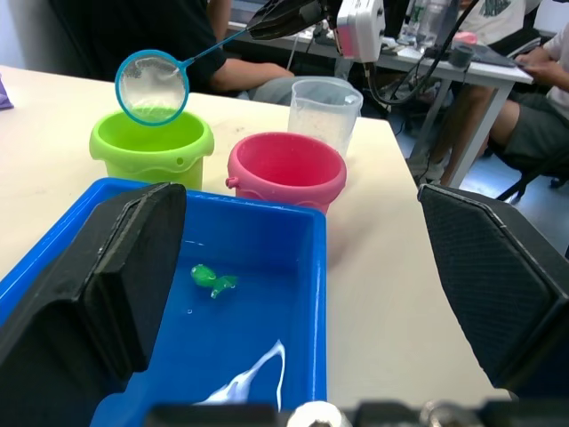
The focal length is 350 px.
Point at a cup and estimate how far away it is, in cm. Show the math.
Position in the image: (324, 109)
Opposite edges: (291, 100), (354, 122)
Apparent size = sqrt((354 - 291)**2 + (122 - 100)**2) = 67 px
Physical size ~ 8.3 cm
Depth = focal length * physical size / apparent size = 350 * 8.3 / 67 = 43.4 cm
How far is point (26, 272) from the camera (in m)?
0.211
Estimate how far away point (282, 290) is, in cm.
29.9
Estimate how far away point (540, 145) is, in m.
1.059
